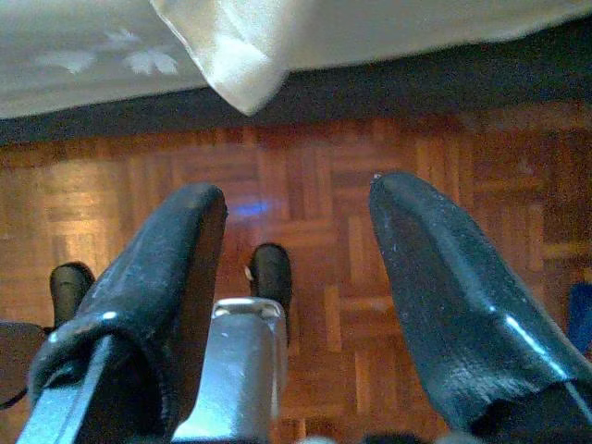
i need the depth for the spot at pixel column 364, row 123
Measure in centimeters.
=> 65.4 cm.
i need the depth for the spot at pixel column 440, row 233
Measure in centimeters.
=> 6.7 cm.
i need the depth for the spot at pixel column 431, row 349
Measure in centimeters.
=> 6.9 cm.
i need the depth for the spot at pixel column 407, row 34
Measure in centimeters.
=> 28.1 cm.
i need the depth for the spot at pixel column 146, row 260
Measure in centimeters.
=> 6.3 cm.
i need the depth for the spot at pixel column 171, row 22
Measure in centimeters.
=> 21.8 cm.
